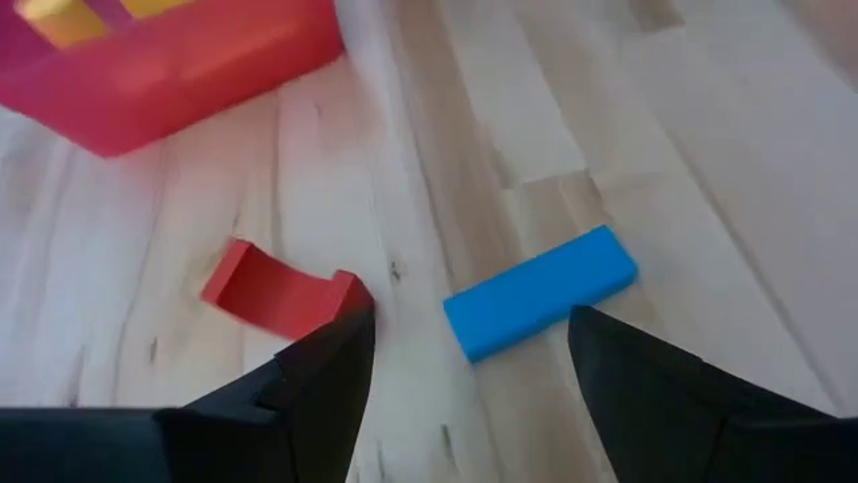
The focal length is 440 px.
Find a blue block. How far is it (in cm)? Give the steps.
Location: (507, 307)
Edges: (455, 333), (625, 252)
Span in the image = sqrt((625 - 455)^2 + (333 - 252)^2) = 188 px
Actual span: about 7.6 cm
Distance = focal length * actual span / span in the image = 440 * 7.6 / 188 = 17.8 cm
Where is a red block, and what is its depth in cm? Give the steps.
Location: (282, 299)
Edges: (277, 333), (296, 270)
Span in the image = sqrt((296 - 277)^2 + (333 - 270)^2) = 66 px
Actual span: about 2.9 cm
Distance = focal length * actual span / span in the image = 440 * 2.9 / 66 = 19.3 cm
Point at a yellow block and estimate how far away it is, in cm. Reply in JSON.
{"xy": [67, 22], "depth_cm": 24.0}
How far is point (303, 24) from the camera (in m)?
0.247
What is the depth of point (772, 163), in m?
0.199
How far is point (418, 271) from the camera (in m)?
0.200
